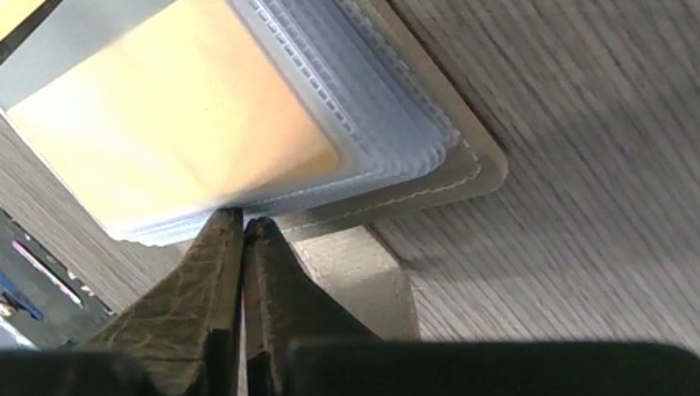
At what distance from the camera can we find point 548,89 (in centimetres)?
10.9

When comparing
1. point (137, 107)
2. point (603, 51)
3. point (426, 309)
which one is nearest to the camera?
point (603, 51)

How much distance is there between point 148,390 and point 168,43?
0.262 feet

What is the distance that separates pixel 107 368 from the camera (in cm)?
3.7

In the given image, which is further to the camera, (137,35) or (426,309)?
(426,309)

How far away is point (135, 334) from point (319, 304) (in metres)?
0.025

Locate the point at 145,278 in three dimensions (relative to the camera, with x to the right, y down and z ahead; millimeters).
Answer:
(-68, 27, 231)

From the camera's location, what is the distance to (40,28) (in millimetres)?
120

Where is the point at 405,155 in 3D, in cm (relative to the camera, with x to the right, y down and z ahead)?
(0.8, -0.7, 11.4)

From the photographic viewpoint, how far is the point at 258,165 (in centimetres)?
12.3

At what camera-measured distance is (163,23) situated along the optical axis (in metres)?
0.107

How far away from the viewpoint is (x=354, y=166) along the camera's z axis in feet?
0.374

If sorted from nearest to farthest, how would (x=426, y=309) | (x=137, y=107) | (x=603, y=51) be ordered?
(x=603, y=51) → (x=137, y=107) → (x=426, y=309)

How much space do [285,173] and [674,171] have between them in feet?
0.195

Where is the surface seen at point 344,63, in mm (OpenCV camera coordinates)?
(-1, -20, 107)

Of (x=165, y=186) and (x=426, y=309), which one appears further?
(x=426, y=309)

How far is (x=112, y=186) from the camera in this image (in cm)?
14.7

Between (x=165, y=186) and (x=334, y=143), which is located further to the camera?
(x=165, y=186)

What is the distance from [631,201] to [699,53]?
0.099 feet

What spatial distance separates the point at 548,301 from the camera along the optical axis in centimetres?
14.8

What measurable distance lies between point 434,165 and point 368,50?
0.023 metres

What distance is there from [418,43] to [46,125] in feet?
0.261

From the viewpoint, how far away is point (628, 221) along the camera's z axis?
12.3 cm
